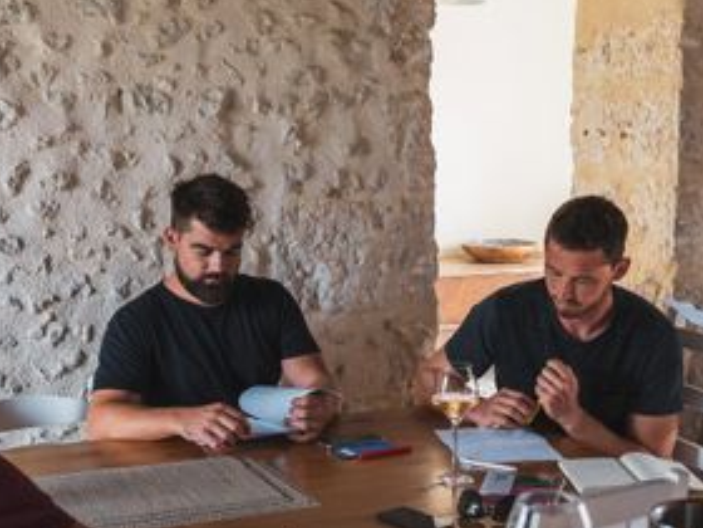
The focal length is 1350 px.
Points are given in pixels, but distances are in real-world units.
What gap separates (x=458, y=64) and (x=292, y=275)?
4.15 metres

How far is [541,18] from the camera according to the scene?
25.8 ft

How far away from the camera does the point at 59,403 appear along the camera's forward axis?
10.0 ft

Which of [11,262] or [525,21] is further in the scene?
[525,21]

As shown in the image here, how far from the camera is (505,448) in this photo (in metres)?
2.63

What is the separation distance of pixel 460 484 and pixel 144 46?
158 centimetres

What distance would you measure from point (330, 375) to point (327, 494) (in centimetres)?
110

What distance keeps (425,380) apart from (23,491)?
4.72ft

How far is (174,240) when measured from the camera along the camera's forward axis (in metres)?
3.16

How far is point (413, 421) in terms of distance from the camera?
2.93 metres

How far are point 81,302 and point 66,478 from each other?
1.08 meters

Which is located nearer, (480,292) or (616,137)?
(616,137)

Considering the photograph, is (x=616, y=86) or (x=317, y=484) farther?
(x=616, y=86)

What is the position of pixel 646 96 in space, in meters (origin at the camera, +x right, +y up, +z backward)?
(0.99, 0.56, -4.52)

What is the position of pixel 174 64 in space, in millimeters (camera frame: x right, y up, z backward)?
(-444, 503, -3525)

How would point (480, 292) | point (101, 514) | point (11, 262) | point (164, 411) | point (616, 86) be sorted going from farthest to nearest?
point (480, 292)
point (616, 86)
point (11, 262)
point (164, 411)
point (101, 514)

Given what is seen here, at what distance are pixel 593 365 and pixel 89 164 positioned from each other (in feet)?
4.48

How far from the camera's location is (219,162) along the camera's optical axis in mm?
3601

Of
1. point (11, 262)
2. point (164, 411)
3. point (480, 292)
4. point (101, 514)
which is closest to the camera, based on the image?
point (101, 514)

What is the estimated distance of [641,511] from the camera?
1.92 meters

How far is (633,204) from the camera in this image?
461cm

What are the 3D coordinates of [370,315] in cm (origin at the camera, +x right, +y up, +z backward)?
(5, -15, -385)

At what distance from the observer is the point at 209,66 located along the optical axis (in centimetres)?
357
